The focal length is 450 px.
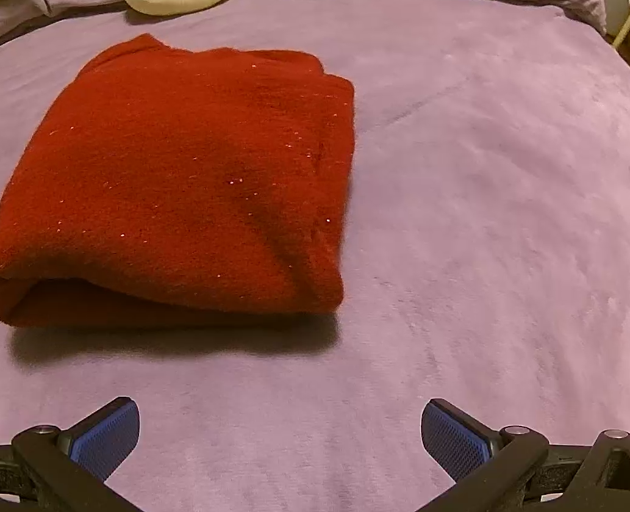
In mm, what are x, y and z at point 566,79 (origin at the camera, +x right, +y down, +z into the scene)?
(318, -226, 477)

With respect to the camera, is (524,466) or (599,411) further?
(599,411)

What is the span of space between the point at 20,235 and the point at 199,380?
0.135m

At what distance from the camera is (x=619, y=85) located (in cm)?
49.0

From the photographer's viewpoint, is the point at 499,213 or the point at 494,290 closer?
the point at 494,290

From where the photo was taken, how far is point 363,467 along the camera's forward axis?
0.225 metres

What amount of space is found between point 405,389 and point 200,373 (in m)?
0.121

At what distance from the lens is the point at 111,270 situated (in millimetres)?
225

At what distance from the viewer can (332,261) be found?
241 mm

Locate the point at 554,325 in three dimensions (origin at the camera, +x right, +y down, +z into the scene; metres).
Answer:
(0.164, 0.044, 0.277)

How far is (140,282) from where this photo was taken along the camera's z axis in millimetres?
231

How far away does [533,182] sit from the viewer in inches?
14.22

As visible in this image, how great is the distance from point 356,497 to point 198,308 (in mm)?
135

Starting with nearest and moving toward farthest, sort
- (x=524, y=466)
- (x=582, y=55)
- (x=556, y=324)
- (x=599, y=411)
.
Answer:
(x=524, y=466) < (x=599, y=411) < (x=556, y=324) < (x=582, y=55)

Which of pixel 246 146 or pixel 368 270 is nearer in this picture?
pixel 246 146

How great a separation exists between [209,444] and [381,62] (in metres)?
0.425

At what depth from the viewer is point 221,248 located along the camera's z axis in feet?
0.787

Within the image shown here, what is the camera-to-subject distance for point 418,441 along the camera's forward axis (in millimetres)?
233

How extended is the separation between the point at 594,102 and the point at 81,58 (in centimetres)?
64.9

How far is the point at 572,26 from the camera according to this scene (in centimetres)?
59.9

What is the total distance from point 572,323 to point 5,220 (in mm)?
372

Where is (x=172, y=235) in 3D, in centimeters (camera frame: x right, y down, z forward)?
(-7.6, -1.2, 23.6)

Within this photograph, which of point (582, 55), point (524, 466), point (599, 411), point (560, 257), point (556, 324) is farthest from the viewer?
point (582, 55)
